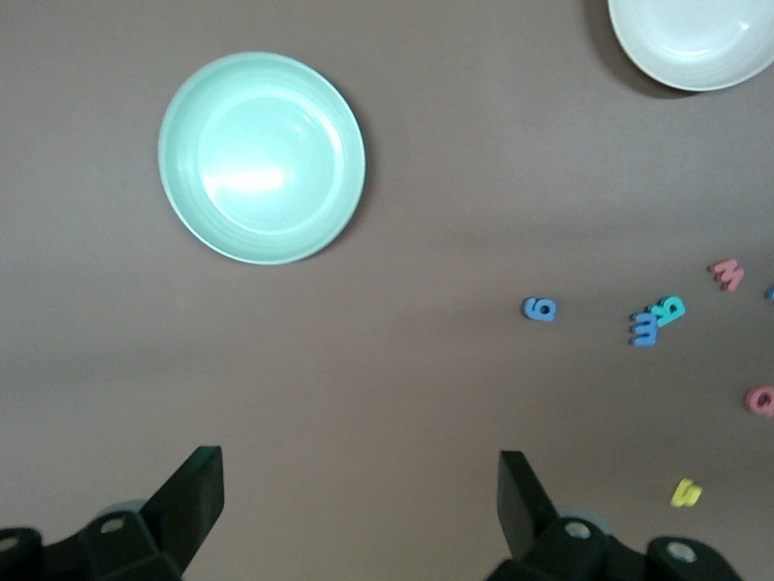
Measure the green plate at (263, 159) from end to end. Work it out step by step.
True size ≈ 20.1 cm
Edges: (262, 52), (262, 264)
Apparent size = 264 − 52 = 212 px
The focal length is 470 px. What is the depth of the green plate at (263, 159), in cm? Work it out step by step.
Distance = focal length × true size / apparent size = 470 × 20.1 / 212 = 44.6 cm
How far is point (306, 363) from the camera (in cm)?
52.2
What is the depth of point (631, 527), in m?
0.57
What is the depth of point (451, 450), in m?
0.55
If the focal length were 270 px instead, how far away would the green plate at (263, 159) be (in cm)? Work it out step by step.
Distance = focal length × true size / apparent size = 270 × 20.1 / 212 = 25.6 cm
